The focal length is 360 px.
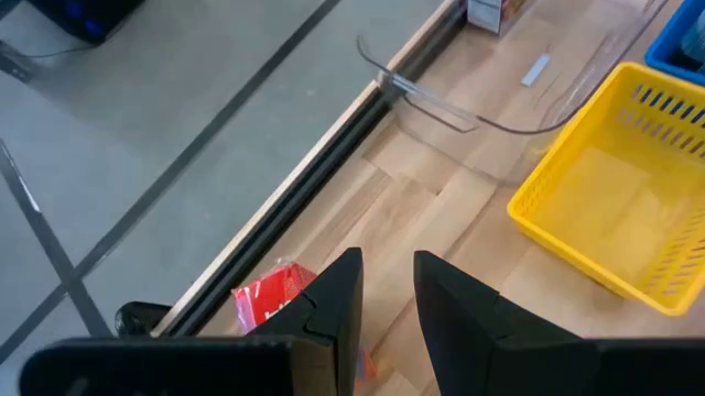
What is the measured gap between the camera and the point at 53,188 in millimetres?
1710

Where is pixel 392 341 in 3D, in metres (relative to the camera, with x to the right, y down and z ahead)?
(0.030, 0.113, 0.286)

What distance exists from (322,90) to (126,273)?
1.079 meters

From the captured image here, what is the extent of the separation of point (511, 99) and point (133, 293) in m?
1.507

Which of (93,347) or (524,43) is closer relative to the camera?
(93,347)

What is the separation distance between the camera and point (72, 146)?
178.8 centimetres

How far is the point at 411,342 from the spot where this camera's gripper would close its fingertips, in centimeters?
19.9

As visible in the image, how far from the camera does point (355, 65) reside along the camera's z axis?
4.855 feet

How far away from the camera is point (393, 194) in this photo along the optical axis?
333 millimetres

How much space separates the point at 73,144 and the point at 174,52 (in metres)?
0.695

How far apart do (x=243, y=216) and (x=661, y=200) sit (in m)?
1.261

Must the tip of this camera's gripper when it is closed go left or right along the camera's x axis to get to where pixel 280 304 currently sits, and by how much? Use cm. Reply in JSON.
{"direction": "left", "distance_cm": 5.1}

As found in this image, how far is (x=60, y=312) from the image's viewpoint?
1.428 m

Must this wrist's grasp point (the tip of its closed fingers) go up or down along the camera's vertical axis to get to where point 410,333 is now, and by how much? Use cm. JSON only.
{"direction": "down", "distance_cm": 8.7}

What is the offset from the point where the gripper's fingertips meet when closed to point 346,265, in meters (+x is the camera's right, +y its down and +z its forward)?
(-0.012, -0.002, -0.017)

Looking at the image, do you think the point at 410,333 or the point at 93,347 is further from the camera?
the point at 410,333

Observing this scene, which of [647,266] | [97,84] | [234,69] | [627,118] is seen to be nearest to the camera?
[647,266]

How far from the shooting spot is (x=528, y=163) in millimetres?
308

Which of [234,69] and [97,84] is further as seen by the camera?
[97,84]

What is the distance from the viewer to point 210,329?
1.092 feet

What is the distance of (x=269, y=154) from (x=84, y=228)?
92.2cm

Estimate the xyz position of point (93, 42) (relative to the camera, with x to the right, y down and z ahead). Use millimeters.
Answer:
(-1504, -912, 2021)

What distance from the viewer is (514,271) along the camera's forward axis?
281 mm

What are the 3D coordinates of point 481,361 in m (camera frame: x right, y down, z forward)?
(0.022, 0.028, 0.062)

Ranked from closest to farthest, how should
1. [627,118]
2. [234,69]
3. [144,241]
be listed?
[627,118], [144,241], [234,69]

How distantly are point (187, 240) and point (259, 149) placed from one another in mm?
454

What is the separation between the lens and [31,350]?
4.589ft
